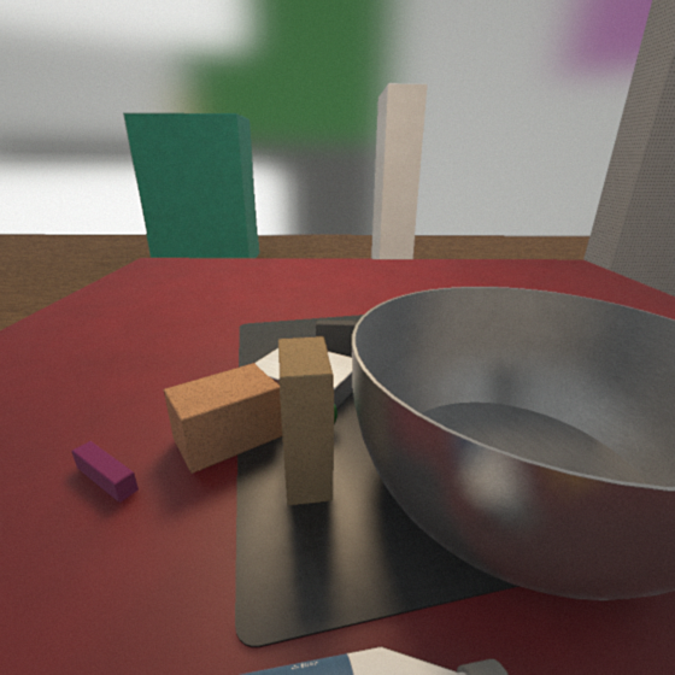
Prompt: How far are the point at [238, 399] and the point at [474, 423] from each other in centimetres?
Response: 19.6

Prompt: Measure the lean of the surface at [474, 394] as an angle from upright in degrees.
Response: 36

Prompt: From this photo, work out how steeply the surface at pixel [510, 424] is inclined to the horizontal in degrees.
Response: 0

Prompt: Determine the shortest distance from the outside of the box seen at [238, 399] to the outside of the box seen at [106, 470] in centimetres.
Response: 3.4

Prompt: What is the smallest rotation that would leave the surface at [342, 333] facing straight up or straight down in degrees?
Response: 90

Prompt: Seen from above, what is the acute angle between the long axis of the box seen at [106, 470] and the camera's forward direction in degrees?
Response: 56

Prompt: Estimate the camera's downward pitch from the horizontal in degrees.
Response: 24

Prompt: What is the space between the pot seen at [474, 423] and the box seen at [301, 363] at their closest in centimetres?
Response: 1.3

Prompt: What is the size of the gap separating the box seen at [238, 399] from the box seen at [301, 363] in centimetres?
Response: 1.9

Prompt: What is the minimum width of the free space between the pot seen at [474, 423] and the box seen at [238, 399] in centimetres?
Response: 6.2

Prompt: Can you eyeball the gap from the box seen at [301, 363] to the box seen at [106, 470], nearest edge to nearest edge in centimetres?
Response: 10.1

